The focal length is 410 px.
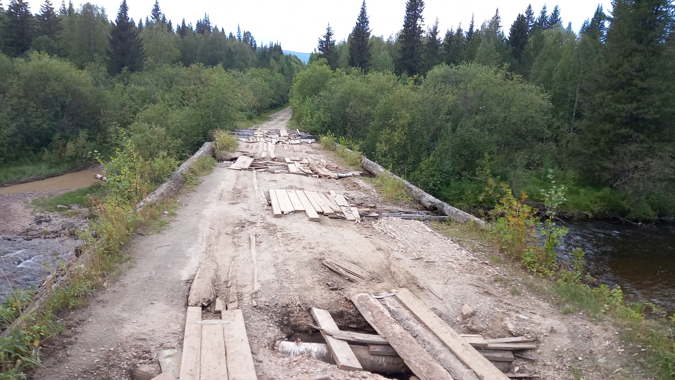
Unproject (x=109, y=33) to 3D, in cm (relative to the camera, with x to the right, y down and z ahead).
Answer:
(-2564, -1765, 4588)

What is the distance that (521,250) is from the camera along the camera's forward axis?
5895mm

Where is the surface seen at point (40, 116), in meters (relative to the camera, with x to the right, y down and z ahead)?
(-19.71, -4.87, 27.05)

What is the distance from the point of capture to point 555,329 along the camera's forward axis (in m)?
4.29

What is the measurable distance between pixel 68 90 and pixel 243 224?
95.2 feet

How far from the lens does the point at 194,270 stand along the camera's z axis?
5145 mm

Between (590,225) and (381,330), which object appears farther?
(590,225)

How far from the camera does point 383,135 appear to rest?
55.2 feet

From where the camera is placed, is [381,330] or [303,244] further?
[303,244]

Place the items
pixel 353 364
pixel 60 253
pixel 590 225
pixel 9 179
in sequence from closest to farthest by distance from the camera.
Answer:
pixel 353 364
pixel 60 253
pixel 590 225
pixel 9 179

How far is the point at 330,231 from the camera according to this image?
6.88 meters

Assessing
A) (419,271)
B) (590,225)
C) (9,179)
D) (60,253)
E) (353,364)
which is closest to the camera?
(353,364)

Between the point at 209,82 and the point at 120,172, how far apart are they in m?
13.6

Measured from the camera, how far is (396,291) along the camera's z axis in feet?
16.2

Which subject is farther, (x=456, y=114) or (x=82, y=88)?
(x=82, y=88)

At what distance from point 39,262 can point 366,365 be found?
12.2 metres

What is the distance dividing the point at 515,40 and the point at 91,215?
137 ft

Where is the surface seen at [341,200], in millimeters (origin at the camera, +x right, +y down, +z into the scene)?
(82, 218, 8836)

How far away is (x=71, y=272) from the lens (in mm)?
4547

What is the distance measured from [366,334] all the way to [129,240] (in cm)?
380

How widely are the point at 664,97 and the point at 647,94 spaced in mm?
649

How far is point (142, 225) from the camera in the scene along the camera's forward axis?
6.42 meters

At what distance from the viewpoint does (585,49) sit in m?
26.4
